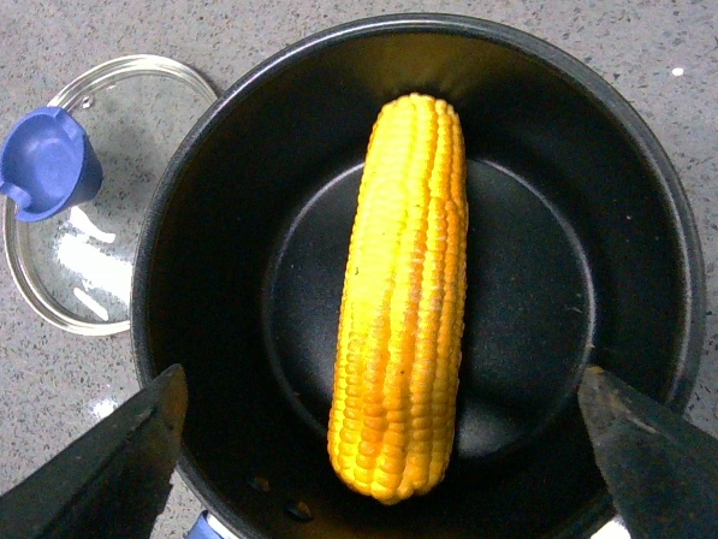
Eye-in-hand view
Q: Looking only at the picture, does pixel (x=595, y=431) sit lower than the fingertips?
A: Yes
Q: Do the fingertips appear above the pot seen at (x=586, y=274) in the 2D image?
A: No
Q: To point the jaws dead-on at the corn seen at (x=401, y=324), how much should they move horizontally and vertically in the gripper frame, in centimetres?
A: Right: 1.7 cm, then down: 3.6 cm
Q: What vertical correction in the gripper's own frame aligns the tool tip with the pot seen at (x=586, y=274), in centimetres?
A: Down: 3.1 cm
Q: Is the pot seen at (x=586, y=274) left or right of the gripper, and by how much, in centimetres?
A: Right: 9.6 cm
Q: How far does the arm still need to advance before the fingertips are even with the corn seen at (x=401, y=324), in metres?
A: Approximately 0.066 m
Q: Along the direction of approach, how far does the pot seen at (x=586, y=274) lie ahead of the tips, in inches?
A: Approximately 3.7 in
